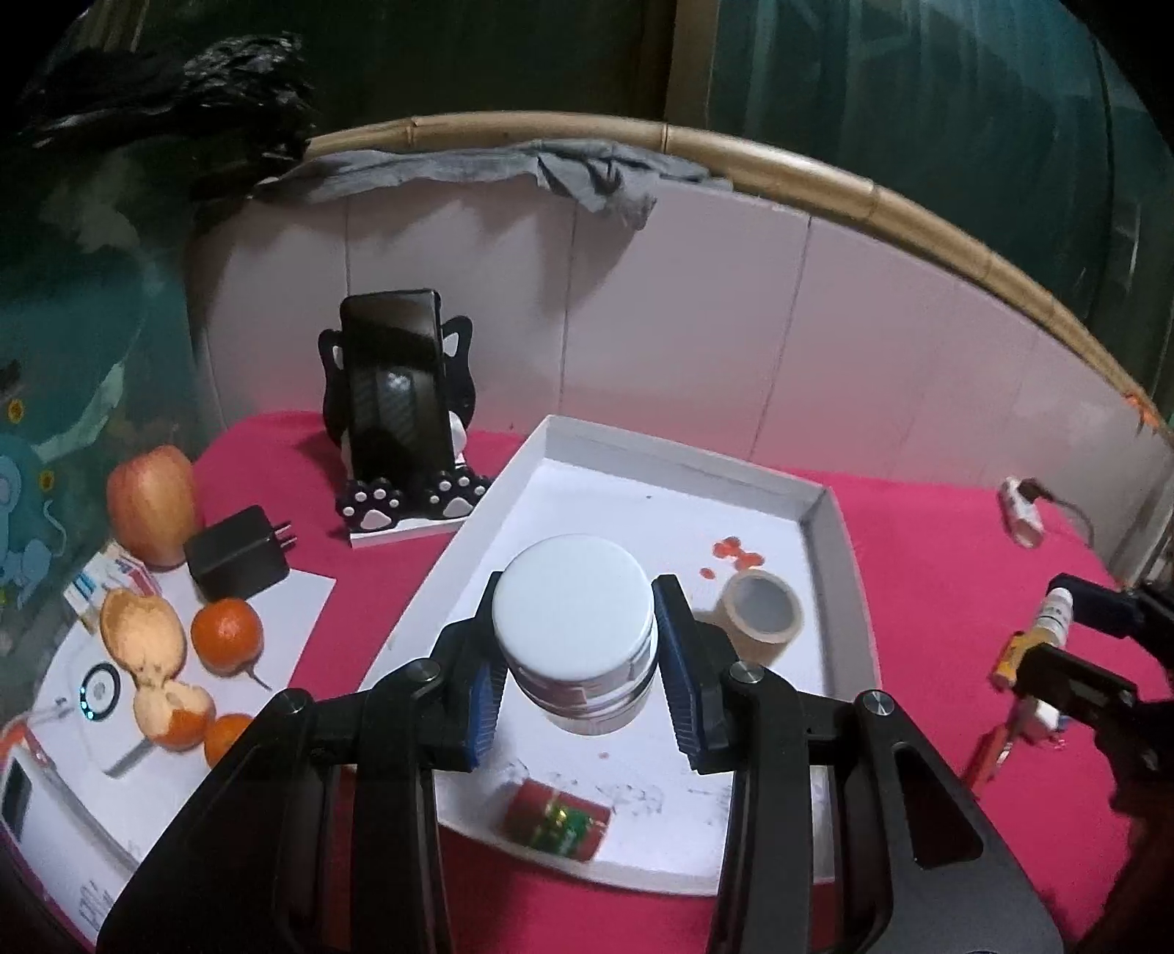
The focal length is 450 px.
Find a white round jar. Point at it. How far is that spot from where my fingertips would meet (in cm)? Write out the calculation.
Where the fingertips would meet: pixel (579, 599), depth ≈ 13.1 cm
White round jar: pixel (572, 601), depth ≈ 8.2 cm
Ahead = object depth - fingertip depth = 8.2 - 13.1 = -4.9 cm
Right of the fingertips ≈ -0.1 cm
Down from the fingertips ≈ -1.3 cm
Distance = √(ahead² + right² + down²) = √((-4.9)² + (-0.1)² + (-1.3)²) = 5.1 cm
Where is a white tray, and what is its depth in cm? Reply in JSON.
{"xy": [666, 501], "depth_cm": 36.1}
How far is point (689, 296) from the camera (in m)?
0.342
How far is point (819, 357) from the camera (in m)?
0.367
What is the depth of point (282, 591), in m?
0.238
